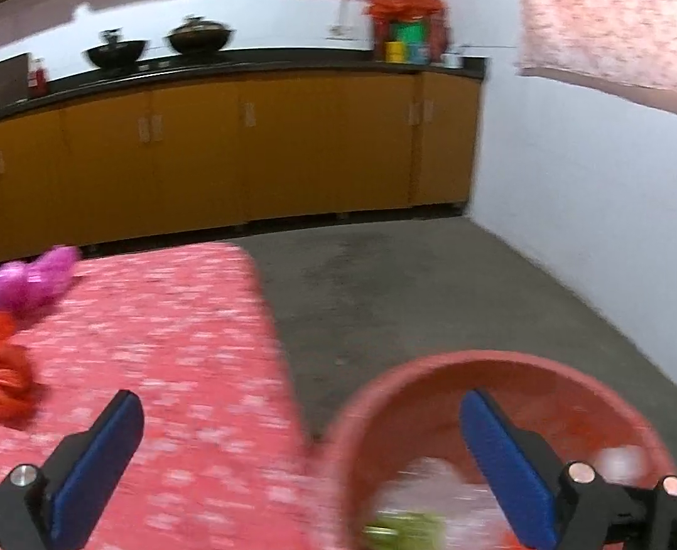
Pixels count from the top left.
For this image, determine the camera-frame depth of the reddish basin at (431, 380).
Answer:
29 cm
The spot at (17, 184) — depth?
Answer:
121 cm
